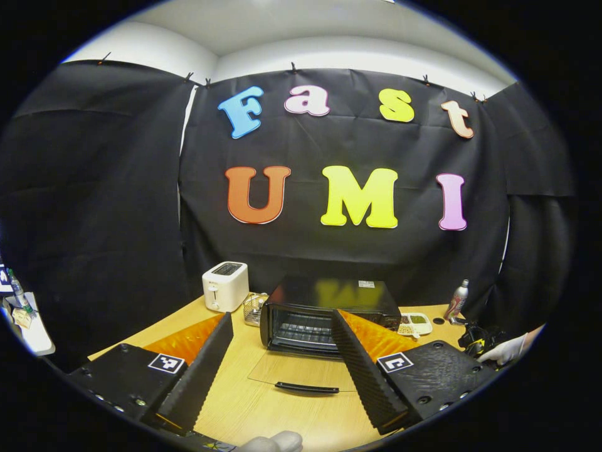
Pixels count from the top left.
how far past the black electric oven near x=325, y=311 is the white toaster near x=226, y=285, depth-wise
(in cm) 19cm
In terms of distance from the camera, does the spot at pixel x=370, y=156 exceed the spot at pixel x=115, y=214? yes
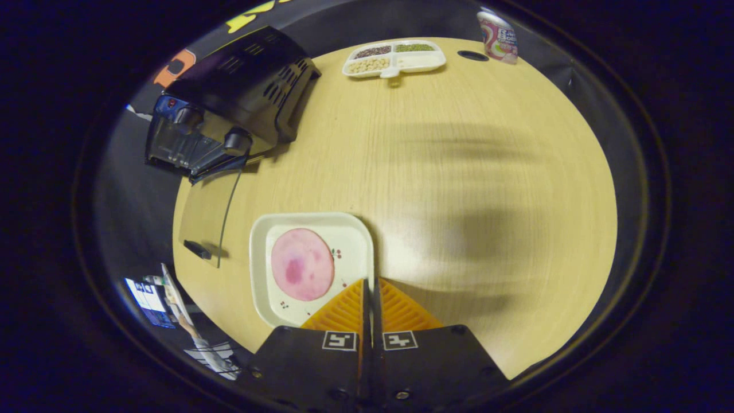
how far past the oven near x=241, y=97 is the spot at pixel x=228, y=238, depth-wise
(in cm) 11cm
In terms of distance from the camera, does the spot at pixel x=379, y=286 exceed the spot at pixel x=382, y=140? no
